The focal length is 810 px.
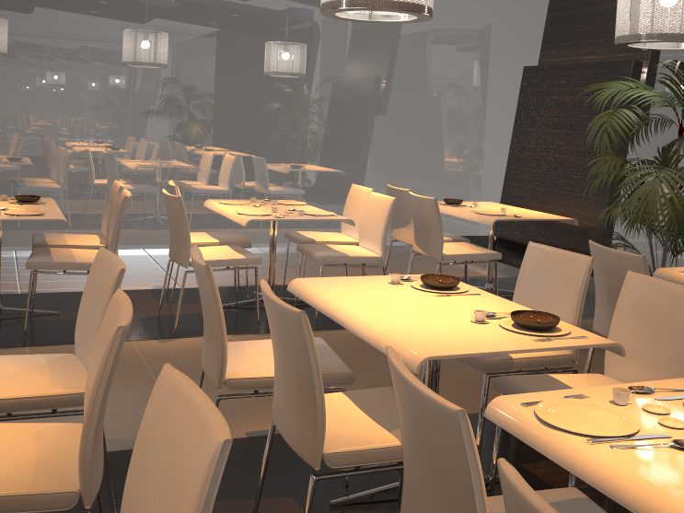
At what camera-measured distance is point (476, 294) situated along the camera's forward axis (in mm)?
3377

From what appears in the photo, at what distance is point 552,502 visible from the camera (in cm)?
217

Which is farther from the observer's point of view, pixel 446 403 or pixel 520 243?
pixel 520 243

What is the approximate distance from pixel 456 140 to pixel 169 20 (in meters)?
3.43

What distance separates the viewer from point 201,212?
809 centimetres

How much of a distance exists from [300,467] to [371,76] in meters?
5.85

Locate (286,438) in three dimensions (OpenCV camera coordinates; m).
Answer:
(-0.17, 0.55, 2.58)

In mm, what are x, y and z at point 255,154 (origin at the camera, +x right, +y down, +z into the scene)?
(-880, -1036, 8193)

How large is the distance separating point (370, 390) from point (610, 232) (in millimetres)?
4000

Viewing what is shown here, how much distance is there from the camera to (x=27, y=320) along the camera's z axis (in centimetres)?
491

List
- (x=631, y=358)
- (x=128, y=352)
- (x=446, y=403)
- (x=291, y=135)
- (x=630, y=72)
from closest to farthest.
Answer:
(x=446, y=403)
(x=631, y=358)
(x=128, y=352)
(x=630, y=72)
(x=291, y=135)

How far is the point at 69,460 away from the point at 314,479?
0.68 meters

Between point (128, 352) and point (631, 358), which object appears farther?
point (128, 352)

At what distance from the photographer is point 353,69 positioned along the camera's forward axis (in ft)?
27.7

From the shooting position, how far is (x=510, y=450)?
3.71 meters

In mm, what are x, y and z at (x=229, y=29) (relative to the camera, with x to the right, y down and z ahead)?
(-1114, -2247, 7851)

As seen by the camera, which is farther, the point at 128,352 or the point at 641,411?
the point at 128,352

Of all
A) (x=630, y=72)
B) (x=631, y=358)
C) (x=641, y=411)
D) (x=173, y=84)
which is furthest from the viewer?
(x=173, y=84)

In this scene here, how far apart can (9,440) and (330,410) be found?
3.21ft

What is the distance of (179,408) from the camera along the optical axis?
5.43 ft

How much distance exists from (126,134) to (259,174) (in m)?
1.39

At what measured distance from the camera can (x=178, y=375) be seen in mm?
1735

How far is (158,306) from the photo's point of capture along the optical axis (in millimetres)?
5896
